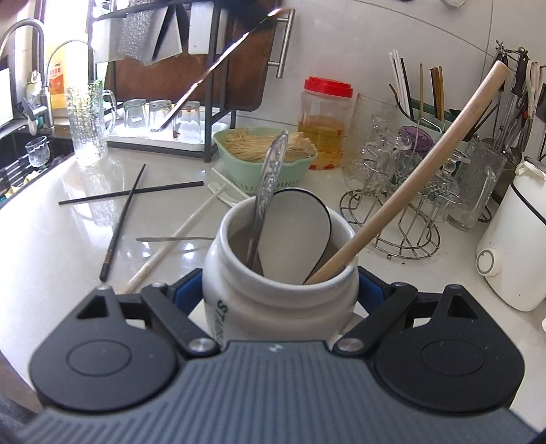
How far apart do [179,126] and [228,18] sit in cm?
23.6

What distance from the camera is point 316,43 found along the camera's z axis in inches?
16.81

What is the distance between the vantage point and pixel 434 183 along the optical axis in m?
0.323

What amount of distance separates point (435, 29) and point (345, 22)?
0.200 meters

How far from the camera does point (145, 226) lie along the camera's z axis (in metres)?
0.282

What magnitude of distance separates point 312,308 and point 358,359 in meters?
0.036

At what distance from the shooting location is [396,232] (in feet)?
1.115

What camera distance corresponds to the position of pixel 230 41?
385 millimetres

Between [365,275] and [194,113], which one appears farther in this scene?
[194,113]

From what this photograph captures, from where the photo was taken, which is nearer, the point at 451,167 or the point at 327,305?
the point at 327,305

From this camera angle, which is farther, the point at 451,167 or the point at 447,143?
the point at 451,167

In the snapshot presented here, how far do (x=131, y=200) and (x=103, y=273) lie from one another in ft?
0.455

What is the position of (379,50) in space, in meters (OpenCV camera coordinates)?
(0.208, -0.325, 0.408)

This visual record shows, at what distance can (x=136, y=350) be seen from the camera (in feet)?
0.154

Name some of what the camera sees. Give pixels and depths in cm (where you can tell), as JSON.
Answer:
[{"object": "wooden handle", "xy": [423, 171], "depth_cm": 7.8}, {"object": "white plastic spoon", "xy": [222, 191], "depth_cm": 36.1}, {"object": "embossed metal spoon handle", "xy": [268, 191], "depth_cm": 11.9}, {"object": "white ceramic mug", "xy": [280, 301], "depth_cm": 8.6}, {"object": "bench", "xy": [51, 246]}, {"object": "thin dark-and-metal rod", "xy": [223, 57], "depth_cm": 37.8}]

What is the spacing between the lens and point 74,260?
0.216 meters

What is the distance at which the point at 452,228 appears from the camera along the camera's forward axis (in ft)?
1.225

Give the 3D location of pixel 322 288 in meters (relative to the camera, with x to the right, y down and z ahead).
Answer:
(0.016, 0.028, 0.087)
